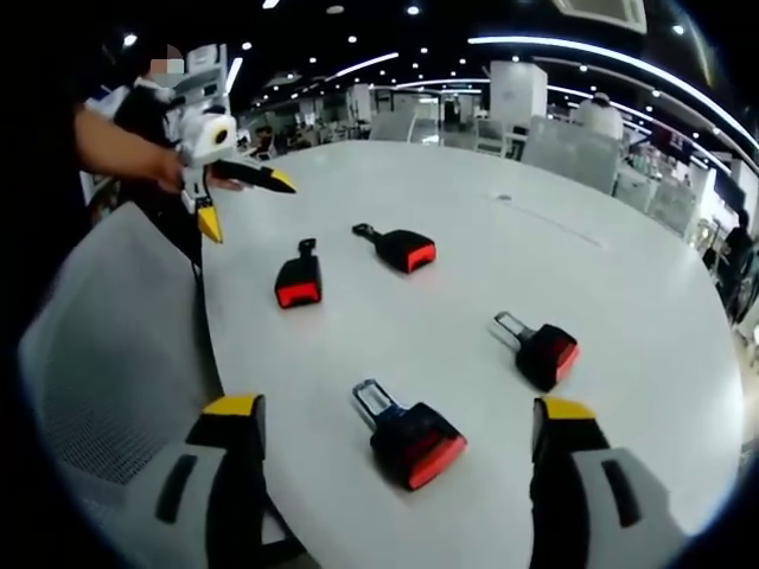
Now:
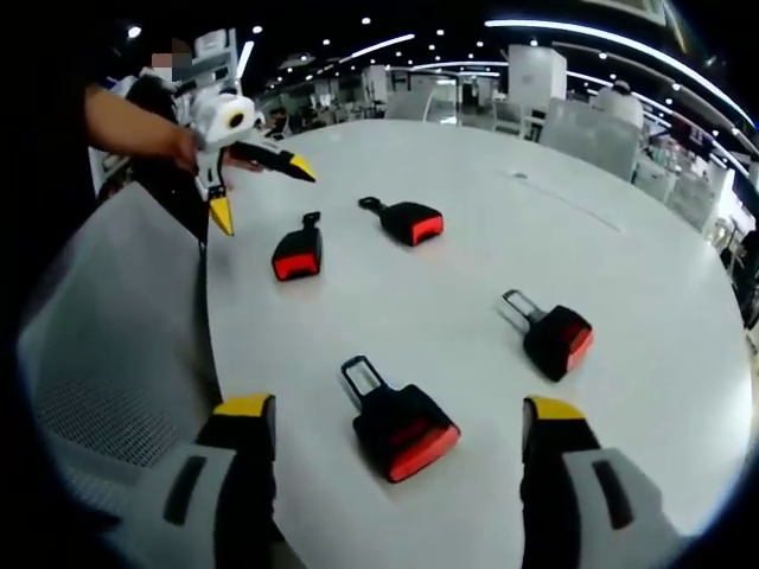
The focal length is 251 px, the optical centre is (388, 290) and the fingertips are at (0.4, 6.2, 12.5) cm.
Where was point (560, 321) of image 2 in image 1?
[548, 338]
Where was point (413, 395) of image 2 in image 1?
[422, 412]
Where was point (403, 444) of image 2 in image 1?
[417, 455]
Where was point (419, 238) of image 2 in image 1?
[414, 266]
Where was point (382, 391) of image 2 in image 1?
[393, 411]
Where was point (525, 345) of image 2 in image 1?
[517, 362]
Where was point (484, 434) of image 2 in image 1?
[487, 444]
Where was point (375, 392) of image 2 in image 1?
[386, 412]
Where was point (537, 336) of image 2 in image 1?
[528, 352]
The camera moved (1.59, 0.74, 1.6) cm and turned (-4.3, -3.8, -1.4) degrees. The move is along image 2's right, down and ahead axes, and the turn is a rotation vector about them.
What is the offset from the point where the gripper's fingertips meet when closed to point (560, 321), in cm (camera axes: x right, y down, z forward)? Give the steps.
Match in image 1: (548, 338)
Lens distortion: too large to triangulate
Depth by eye ~ 15.4 cm
Right of the camera ~ 12.8 cm
Down from the camera ~ 2.3 cm
Offset = (right, down, depth) - fingertips = (12.8, 2.3, 15.4) - (0.4, 6.2, 12.5) = (12.4, -3.9, 2.9) cm
If I closed now, would that point be between the fingertips? no
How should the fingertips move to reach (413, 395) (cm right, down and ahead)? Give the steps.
Match in image 1: (422, 412)
Lens distortion: too large to triangulate
Depth by eye ~ 13.6 cm
Right of the camera ~ 1.4 cm
Down from the camera ~ 6.1 cm
Offset = (right, down, depth) - fingertips = (1.4, 6.1, 13.6) - (0.4, 6.2, 12.5) = (1.0, -0.1, 1.1) cm
If I closed now, would that point be between the fingertips? maybe
